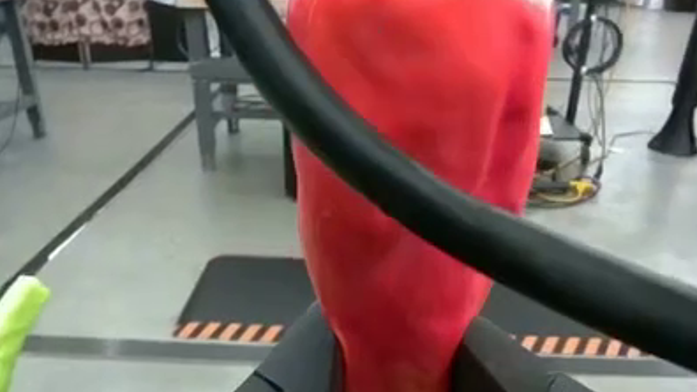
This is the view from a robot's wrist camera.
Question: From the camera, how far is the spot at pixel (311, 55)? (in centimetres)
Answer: The z-distance from the camera to the spot at pixel (311, 55) is 7.0cm.

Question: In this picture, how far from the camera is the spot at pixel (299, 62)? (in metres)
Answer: The estimated depth of the spot at pixel (299, 62) from the camera is 0.062m.

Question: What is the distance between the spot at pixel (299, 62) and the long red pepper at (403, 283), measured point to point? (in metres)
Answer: In the real scene, the spot at pixel (299, 62) and the long red pepper at (403, 283) are separated by 0.034m, point to point.

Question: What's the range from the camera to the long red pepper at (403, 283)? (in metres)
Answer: The z-distance from the camera to the long red pepper at (403, 283) is 0.079m.

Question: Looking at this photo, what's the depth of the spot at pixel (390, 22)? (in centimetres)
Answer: The spot at pixel (390, 22) has a depth from the camera of 6.6cm.

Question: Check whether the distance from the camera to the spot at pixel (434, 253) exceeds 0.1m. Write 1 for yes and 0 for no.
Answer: 0

